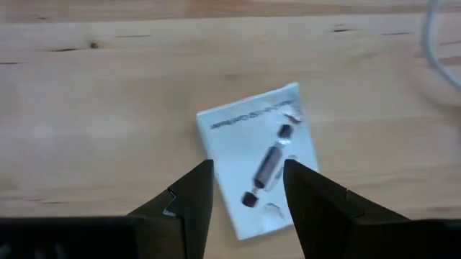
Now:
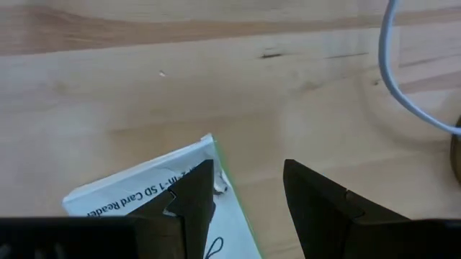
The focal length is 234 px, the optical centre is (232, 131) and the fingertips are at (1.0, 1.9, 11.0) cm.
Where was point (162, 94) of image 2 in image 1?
[263, 52]
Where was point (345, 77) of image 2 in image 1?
[394, 50]
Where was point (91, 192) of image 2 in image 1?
[215, 111]
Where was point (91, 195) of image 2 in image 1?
[216, 113]
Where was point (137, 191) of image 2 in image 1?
[244, 114]
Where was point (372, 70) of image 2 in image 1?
[416, 45]
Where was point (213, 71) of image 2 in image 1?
[298, 39]
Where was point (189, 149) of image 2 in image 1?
[282, 88]
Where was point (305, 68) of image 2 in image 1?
[365, 41]
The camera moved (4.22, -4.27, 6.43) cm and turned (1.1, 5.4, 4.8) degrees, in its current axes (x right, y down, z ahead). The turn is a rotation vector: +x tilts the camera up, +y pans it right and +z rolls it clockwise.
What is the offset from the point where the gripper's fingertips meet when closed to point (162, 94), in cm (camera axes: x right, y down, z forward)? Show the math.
Same point in image 1: (263, 52)
Lens distortion: small
Corrected for the turn = (263, 52) rotated by (-1.1, -5.4, -4.8) degrees = (234, 56)
Parallax in x = 234 - 162 = 72 px
Pixels from centre = 234 - 232 = 2 px
Depth = (focal length * move right - pixels from centre * move ahead) / parallax = (234 * 4.22 - 2 * 6.43) / 72 = (987.48 - 12.86) / 72 = 974.62 / 72 = 13.5 cm
Right of the camera = (x - centre x) * depth / focal length = (162 - 232) * 13.5 / 234 = -4.0 cm
Down from the camera = (y - centre y) * depth / focal length = (94 - 131) * 13.5 / 234 = -2.1 cm
Offset = (right, down, depth) - fingertips = (-4.0, -2.1, 13.5) - (1.0, 1.9, 11.0) = (-5.0, -4.0, 2.5) cm
Between the fingers? no
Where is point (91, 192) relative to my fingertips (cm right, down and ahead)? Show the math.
Same point in image 1: (215, 111)
Lens distortion: small
Corrected for the turn = (215, 111) rotated by (-1.1, -5.4, -4.8) degrees = (191, 118)
Parallax in x = 191 - 91 = 100 px
Pixels from centre = 191 - 232 = -41 px
Depth = (focal length * move right - pixels from centre * move ahead) / parallax = (234 * 4.22 - (-41) * 6.43) / 100 = (987.48 - (-263.63)) / 100 = 1251.11 / 100 = 12.5 cm
Right of the camera = (x - centre x) * depth / focal length = (91 - 232) * 12.5 / 234 = -7.5 cm
Down from the camera = (y - centre y) * depth / focal length = (192 - 131) * 12.5 / 234 = 3.3 cm
Offset = (right, down, depth) - fingertips = (-7.5, 3.3, 12.5) - (1.0, 1.9, 11.0) = (-8.5, 1.4, 1.5) cm
Between the fingers? no
